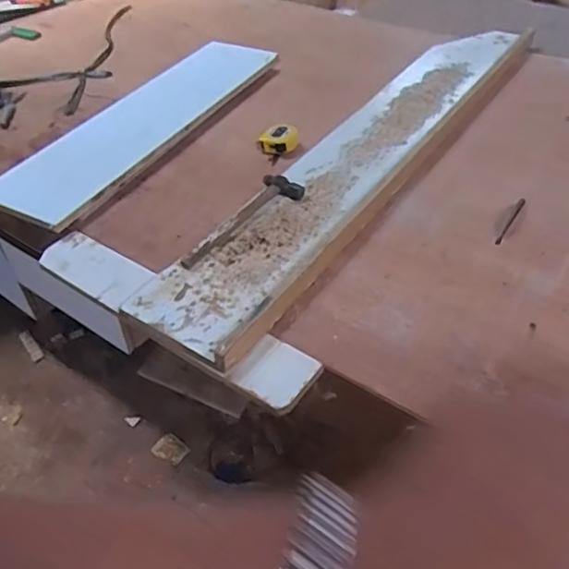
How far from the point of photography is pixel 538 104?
50.56 inches

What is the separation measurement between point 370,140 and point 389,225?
27.3cm

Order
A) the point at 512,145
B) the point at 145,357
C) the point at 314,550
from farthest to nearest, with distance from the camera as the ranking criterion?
the point at 145,357
the point at 512,145
the point at 314,550

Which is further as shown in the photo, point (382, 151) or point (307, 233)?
point (382, 151)

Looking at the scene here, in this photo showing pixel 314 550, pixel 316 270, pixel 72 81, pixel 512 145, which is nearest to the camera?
pixel 314 550

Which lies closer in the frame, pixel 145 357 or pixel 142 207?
pixel 142 207

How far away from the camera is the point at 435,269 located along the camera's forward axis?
0.945m

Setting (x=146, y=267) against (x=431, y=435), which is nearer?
(x=431, y=435)

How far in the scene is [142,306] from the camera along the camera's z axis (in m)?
0.882

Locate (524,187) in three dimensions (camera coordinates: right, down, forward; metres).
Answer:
(0.460, -0.187, 1.080)

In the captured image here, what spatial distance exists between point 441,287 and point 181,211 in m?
0.505

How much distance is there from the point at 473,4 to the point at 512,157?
0.913 meters

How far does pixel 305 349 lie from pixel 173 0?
1.550 meters

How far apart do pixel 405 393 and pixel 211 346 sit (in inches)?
11.23

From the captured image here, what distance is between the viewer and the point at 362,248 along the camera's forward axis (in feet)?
3.214

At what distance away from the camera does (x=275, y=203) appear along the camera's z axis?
105.1 centimetres

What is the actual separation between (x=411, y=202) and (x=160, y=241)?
47.0 centimetres

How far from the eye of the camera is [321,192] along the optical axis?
1.082m

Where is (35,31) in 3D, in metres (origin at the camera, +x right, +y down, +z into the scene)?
(-0.782, -0.794, 1.767)

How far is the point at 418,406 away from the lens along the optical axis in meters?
0.792

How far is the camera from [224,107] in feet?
4.605

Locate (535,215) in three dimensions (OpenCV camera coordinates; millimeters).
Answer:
(454, -125, 1019)

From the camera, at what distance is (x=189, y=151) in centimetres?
124.9
